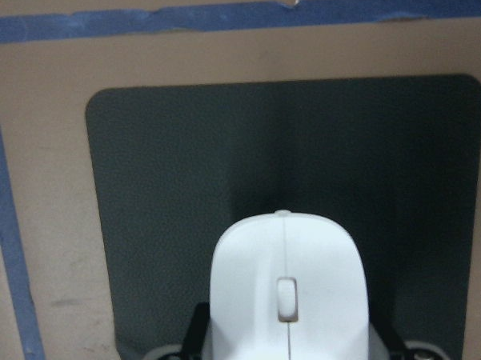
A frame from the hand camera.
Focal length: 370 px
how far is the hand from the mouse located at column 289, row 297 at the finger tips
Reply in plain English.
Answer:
Right now, the mouse located at column 289, row 297 is 1.2 in from the gripper tips.
